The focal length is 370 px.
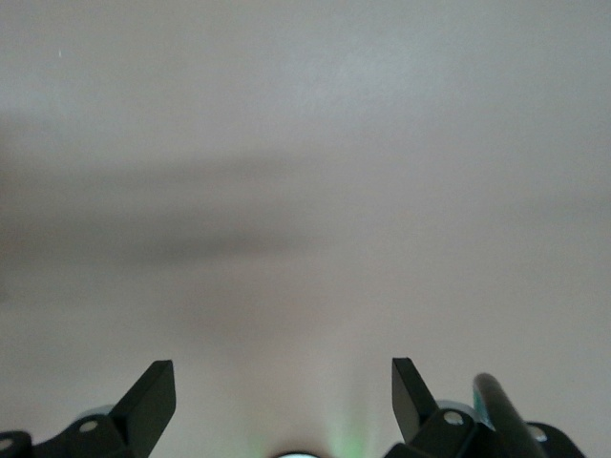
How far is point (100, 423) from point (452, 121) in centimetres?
50.7

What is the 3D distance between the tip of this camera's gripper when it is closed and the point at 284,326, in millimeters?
429

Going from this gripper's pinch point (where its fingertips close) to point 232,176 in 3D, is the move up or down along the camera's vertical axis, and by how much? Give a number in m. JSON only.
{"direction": "up", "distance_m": 0.135}

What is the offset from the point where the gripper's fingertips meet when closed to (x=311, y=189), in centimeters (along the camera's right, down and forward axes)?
(1.6, -11.7, 35.4)

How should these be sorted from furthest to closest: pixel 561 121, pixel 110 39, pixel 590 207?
1. pixel 590 207
2. pixel 561 121
3. pixel 110 39

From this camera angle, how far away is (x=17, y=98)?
473 mm

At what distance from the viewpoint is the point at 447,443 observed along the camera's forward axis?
0.308ft

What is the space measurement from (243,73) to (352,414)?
22.41 inches

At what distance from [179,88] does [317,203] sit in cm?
23.6

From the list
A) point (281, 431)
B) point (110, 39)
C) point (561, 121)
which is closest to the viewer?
point (110, 39)

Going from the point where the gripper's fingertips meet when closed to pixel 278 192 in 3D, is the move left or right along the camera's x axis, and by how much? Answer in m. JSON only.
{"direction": "left", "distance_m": 0.031}

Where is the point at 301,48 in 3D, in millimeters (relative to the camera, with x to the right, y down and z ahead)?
(-9, -230, 464)

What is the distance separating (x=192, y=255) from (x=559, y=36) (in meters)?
0.572

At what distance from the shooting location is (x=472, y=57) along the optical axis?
47.1 centimetres

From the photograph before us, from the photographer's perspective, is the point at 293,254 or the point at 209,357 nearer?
the point at 293,254

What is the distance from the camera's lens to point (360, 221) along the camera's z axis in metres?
0.534

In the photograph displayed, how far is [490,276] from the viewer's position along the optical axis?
564 millimetres

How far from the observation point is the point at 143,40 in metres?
0.457

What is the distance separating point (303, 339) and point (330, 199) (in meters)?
0.231

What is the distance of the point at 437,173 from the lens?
0.515 meters

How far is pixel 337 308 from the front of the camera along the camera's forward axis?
57.5 centimetres

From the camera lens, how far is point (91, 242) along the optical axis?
1.753 ft

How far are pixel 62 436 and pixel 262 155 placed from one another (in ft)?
1.421

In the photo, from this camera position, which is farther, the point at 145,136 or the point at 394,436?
the point at 394,436

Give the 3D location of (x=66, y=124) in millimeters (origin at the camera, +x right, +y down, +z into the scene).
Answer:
(-320, -140, 484)

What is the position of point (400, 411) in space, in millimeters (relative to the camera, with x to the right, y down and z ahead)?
(34, 66, 133)

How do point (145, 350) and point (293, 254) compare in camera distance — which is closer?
point (293, 254)
